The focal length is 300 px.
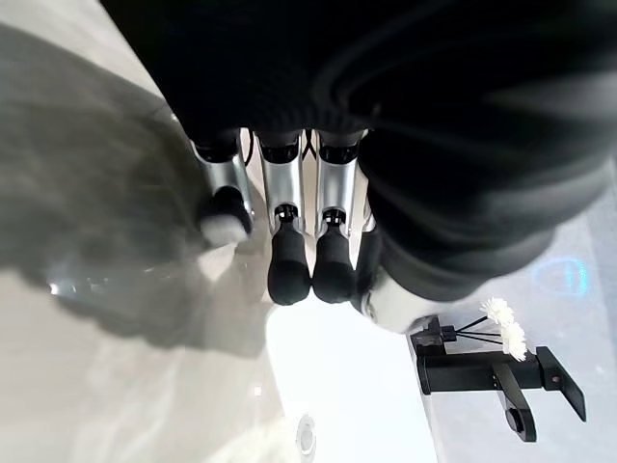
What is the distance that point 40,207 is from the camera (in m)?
0.105

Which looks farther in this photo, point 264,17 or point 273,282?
point 273,282

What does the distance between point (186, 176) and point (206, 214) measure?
2.4 centimetres

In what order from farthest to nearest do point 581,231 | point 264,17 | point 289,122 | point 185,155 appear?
point 581,231, point 185,155, point 289,122, point 264,17

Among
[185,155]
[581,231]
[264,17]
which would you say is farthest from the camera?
[581,231]

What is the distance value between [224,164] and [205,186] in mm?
31

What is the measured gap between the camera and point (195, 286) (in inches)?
5.52

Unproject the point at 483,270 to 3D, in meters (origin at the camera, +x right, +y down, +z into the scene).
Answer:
(0.048, 0.006, 0.086)

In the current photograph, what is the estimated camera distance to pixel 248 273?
0.528 ft

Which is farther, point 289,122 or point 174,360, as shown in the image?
point 174,360

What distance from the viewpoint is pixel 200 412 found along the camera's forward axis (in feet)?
0.432

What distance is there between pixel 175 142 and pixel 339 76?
0.118m

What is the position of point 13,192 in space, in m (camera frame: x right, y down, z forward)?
(-0.101, -0.019, 0.100)

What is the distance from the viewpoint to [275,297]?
0.133 metres

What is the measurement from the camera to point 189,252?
14.2cm

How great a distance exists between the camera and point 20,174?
0.337ft

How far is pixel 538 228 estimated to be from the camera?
0.233 feet

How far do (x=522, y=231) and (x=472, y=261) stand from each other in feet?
0.047

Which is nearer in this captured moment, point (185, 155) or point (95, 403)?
point (95, 403)

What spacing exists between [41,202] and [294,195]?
0.303ft

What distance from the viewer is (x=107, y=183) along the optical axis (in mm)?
123

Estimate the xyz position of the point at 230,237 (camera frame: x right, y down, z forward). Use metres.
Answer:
(-0.041, -0.005, 0.148)

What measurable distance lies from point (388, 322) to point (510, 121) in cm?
9.8
